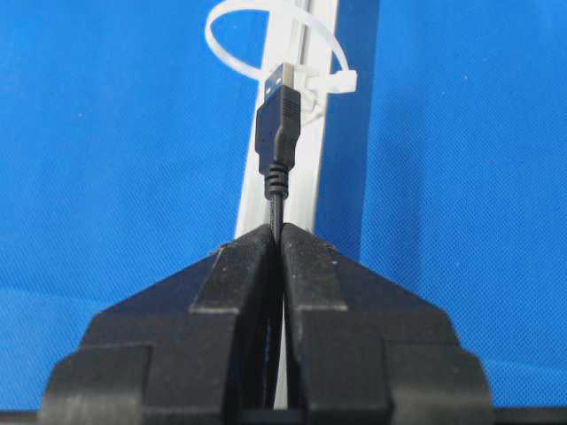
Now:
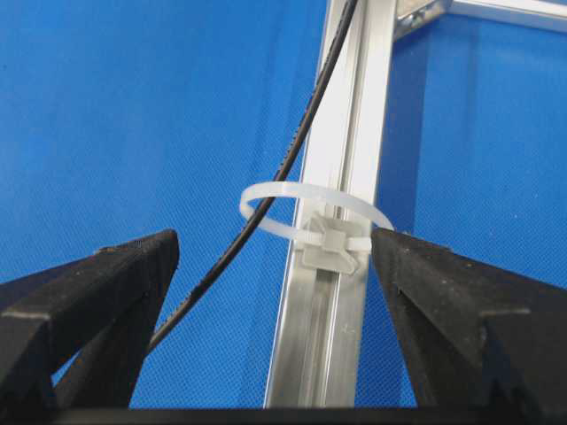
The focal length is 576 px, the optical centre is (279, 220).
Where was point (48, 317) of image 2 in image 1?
on the gripper
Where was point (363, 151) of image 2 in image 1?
[322, 12]
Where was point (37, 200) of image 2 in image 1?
[27, 73]
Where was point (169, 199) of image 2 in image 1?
[148, 70]
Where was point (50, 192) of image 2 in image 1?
[39, 66]
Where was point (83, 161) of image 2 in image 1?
[68, 39]
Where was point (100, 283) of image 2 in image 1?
on the gripper
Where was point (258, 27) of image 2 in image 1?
out of view
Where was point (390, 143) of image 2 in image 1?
[350, 18]
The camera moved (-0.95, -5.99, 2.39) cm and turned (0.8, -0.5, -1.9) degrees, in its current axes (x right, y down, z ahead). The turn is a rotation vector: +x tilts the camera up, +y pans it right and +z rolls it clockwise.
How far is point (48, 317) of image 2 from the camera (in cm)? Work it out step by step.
In image 1: it moves with the camera, so can't triangulate
Depth ≈ 9.0 cm
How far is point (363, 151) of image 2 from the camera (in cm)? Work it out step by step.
In image 1: (322, 12)
Lens distortion: small
With the camera's turn undone = (322, 12) rotated by (-0.8, 0.5, 1.9) degrees = (334, 23)
Shift in y = 23 - 151 = -128 px
Pixels from centre = 23 - 220 = -197 px
Depth = (focal length * move down - pixels from centre * move ahead) / shift = (576 * (-5.99) - (-197) * 2.39) / (-128) = (-3450.24 - (-470.83)) / (-128) = -2979.41 / (-128) = 23.3 cm
